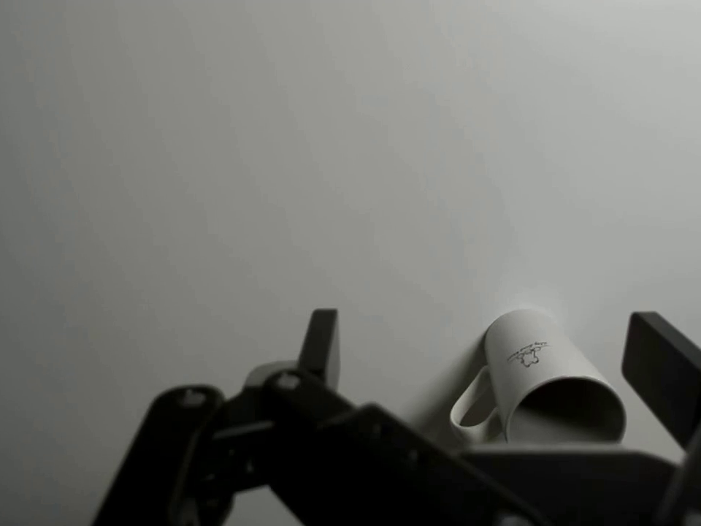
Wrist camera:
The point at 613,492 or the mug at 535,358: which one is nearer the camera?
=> The point at 613,492
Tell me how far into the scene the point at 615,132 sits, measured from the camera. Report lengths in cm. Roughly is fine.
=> 42 centimeters
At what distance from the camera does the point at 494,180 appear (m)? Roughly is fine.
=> 0.44 meters
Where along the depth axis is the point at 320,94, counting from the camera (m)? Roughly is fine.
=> 0.43 meters
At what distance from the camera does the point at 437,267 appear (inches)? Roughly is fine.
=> 18 inches
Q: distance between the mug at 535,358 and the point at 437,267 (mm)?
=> 123 millimeters
